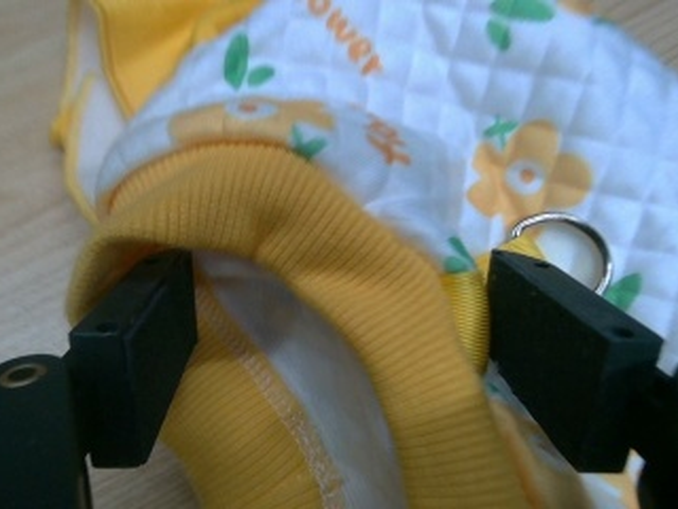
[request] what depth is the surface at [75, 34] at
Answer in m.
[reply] The distance between the lens and the surface at [75, 34] is 0.129 metres.
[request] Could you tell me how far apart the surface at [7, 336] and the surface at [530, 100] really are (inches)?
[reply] Measured in 3D, the distance from the surface at [7, 336] to the surface at [530, 100] is 5.6 inches.
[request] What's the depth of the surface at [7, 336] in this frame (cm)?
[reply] The distance between the lens and the surface at [7, 336] is 10.4 centimetres.
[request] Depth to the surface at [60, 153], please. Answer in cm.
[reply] Seen from the camera, the surface at [60, 153] lies at a depth of 12.4 centimetres.
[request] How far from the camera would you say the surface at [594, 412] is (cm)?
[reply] The surface at [594, 412] appears at a camera distance of 6.9 centimetres.
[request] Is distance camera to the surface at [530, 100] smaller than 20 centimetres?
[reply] Yes.
